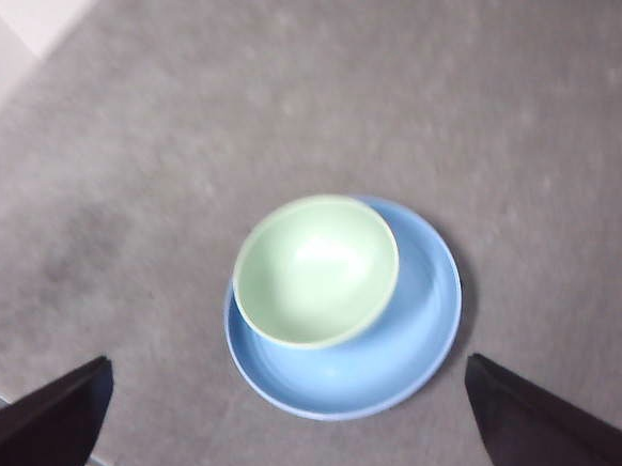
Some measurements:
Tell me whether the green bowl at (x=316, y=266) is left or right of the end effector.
right

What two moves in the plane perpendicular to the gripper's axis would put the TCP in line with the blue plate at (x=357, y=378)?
right: 55 mm, down: 160 mm

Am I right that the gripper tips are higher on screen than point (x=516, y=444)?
yes

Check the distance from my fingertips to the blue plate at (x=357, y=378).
277 mm

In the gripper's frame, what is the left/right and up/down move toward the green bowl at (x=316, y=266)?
right: 26 mm, down: 100 mm

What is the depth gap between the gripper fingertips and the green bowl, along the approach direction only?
310 mm

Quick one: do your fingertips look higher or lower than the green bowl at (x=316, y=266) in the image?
lower

